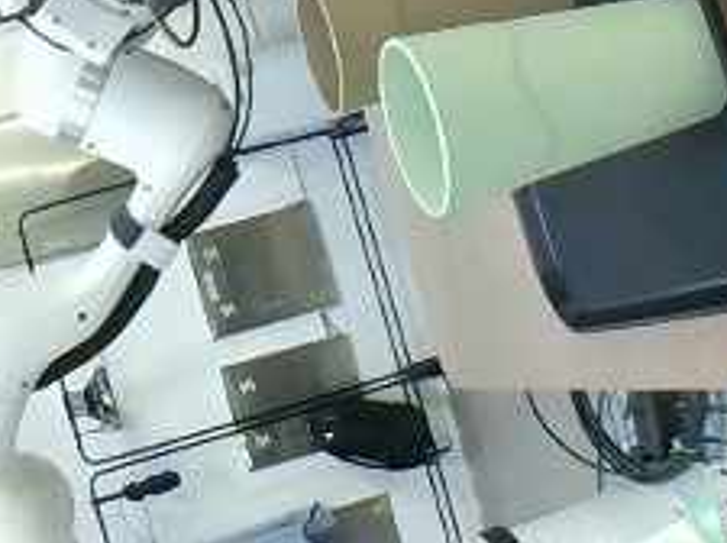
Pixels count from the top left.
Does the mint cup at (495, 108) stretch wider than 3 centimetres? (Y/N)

Y.

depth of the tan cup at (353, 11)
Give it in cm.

65.4

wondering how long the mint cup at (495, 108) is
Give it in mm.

166

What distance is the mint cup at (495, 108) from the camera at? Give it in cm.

51.0

